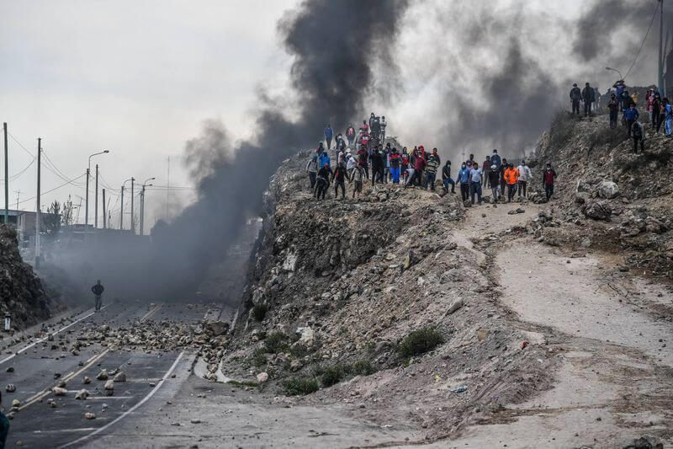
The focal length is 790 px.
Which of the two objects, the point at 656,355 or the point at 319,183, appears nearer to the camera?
the point at 656,355

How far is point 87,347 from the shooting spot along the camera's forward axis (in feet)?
100

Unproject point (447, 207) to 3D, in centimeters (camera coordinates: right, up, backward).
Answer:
(436, 66, -3123)

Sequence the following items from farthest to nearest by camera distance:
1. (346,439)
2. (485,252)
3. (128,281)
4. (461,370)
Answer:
(128,281)
(485,252)
(461,370)
(346,439)

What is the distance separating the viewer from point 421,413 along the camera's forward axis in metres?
15.6

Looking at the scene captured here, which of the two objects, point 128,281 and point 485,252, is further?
point 128,281

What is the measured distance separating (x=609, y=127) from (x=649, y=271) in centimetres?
1397

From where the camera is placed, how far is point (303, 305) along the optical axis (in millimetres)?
29719

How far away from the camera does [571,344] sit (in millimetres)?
17203

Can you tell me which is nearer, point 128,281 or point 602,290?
point 602,290

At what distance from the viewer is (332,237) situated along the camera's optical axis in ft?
107

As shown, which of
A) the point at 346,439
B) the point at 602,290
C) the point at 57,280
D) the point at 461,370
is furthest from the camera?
the point at 57,280

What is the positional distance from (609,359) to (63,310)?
36.0 meters

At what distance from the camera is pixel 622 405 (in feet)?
43.3

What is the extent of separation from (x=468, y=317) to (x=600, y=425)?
8.11 meters

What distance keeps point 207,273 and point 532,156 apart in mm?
36363

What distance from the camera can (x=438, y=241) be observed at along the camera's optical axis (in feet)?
90.2

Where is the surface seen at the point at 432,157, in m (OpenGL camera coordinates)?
(4.28, 2.95, -35.19)

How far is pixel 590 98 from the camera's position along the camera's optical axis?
38.8m

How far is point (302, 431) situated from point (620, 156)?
71.0 feet

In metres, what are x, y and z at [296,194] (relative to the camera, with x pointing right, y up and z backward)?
(-1.99, 1.51, -39.50)

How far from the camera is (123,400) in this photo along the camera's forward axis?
19969 mm

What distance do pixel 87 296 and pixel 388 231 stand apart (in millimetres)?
29726
